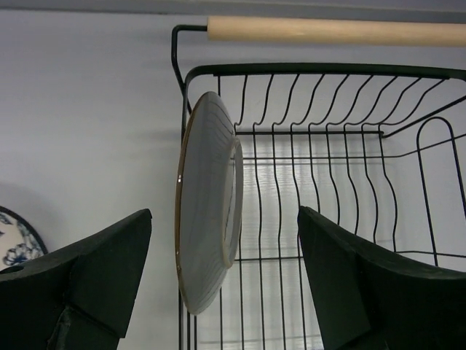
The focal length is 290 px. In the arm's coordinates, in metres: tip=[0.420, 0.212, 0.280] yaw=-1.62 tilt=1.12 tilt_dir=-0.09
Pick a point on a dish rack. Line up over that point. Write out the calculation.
Dish rack: at (291, 70)
Where the gripper would land: (220, 225)
Offset right in the picture ≈ 0.068 m
Offset up in the picture ≈ 0.147 m
Picture right, in the arm's axes = (cos(yaw), sin(yaw)) = (cos(-1.62), sin(-1.62)) = (-0.049, -0.999)
Picture up, in the arm's axes = (-sin(yaw), cos(yaw)) = (0.999, -0.049)
Move = offset right · picture right + offset up · picture up = 0.068 · (-0.049, -0.999) + 0.147 · (0.999, -0.049) = (0.144, -0.075) m
Goal = tip + move = (0.420, 0.212) + (0.144, -0.075) = (0.564, 0.137) m
Length of the move = √(0.144² + (-0.075)²) = 0.162 m
Lined up before the move (within 0.02 m)? 0.162 ≥ 0.02, so no
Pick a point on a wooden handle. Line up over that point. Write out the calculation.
Wooden handle: at (327, 31)
Where the gripper would land: (220, 225)
Offset right in the picture ≈ 0.084 m
Offset up in the picture ≈ 0.149 m
Picture right, in the arm's axes = (cos(yaw), sin(yaw)) = (cos(-1.62), sin(-1.62)) = (-0.049, -0.999)
Picture up, in the arm's axes = (-sin(yaw), cos(yaw)) = (0.999, -0.049)
Move = offset right · picture right + offset up · picture up = 0.084 · (-0.049, -0.999) + 0.149 · (0.999, -0.049) = (0.145, -0.091) m
Goal = tip + move = (0.420, 0.212) + (0.145, -0.091) = (0.565, 0.121) m
Length of the move = √(0.145² + (-0.091)²) = 0.171 m
Lined up before the move (within 0.02 m)? 0.171 ≥ 0.02, so no
